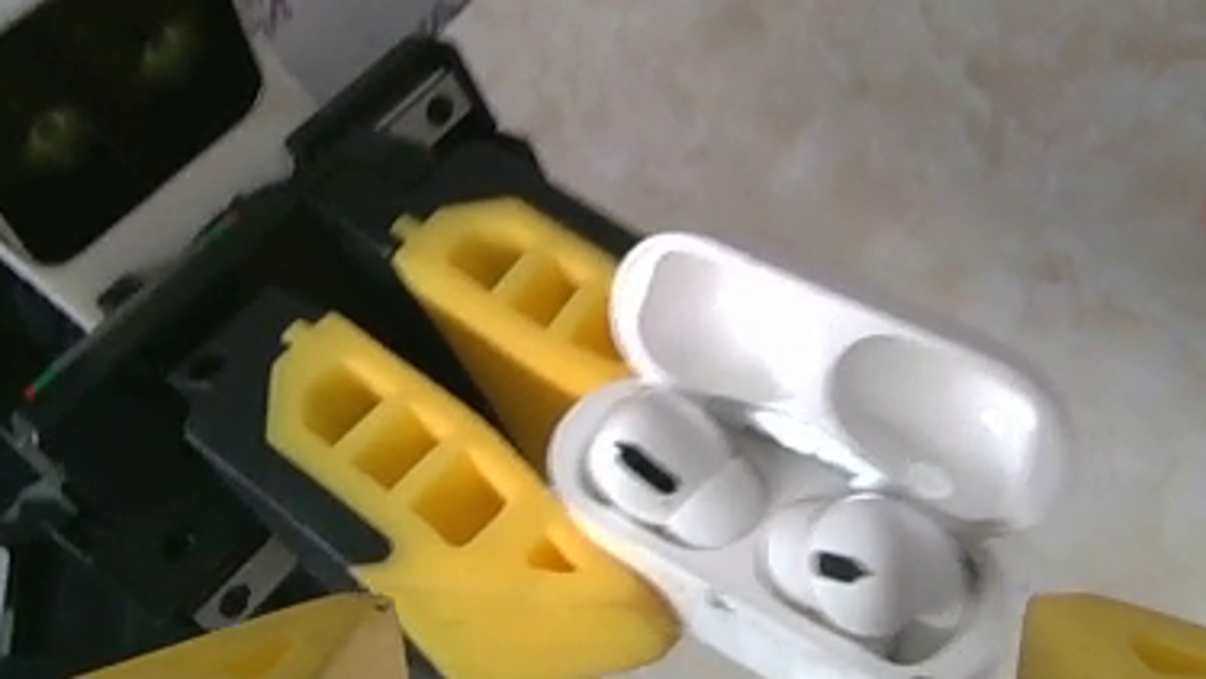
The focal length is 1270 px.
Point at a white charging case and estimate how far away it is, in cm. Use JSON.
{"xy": [850, 390], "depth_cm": 15.0}
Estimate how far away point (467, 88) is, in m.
0.232
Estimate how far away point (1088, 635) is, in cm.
8.1
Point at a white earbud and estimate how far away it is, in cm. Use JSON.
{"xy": [664, 468], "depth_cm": 14.9}
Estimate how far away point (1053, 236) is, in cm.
45.8
